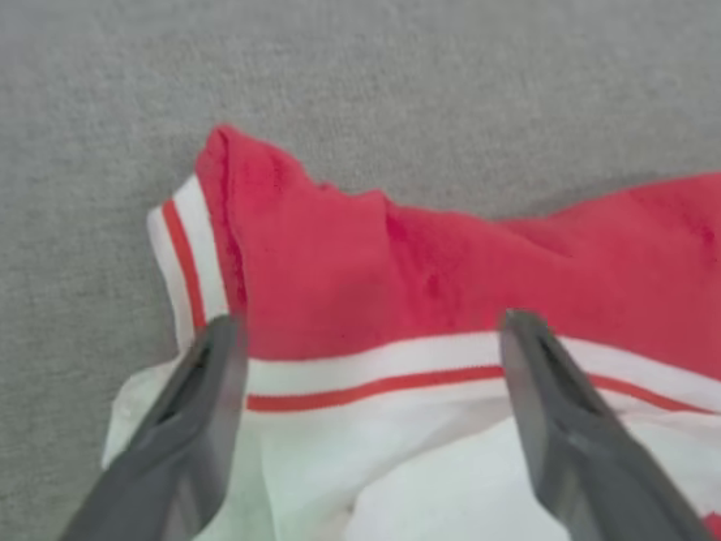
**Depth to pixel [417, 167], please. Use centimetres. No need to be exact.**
20 cm

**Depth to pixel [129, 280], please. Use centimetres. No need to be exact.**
17 cm

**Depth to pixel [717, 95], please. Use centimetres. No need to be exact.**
23 cm

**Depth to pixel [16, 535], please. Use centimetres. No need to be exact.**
16 cm

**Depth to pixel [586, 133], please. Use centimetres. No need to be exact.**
21 cm

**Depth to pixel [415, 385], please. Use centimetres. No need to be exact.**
16 cm

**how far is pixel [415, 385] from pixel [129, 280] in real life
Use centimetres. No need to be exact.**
8 cm

